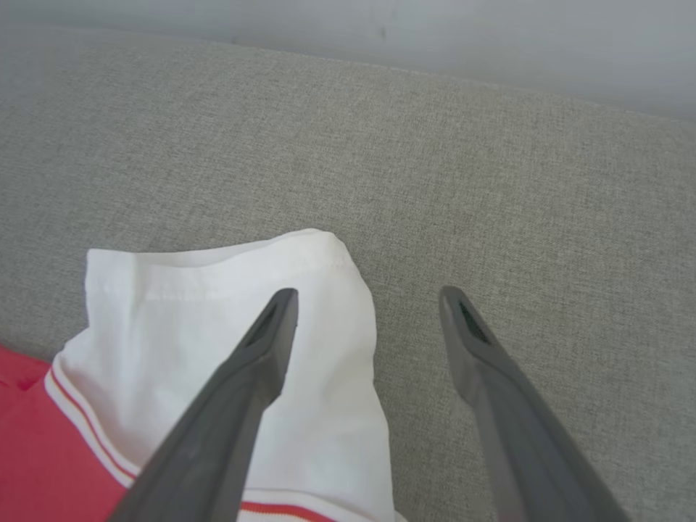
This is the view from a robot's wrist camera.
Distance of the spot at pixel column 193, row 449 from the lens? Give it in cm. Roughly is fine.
Approximately 6 centimeters.

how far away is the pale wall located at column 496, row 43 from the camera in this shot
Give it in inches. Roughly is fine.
Approximately 11 inches.

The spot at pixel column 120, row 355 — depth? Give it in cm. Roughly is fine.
Approximately 14 centimeters.

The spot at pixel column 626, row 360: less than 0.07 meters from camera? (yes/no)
No.

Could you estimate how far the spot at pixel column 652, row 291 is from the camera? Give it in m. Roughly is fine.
Approximately 0.14 meters.

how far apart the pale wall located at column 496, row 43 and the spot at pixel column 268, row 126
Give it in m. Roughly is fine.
Approximately 0.22 meters.

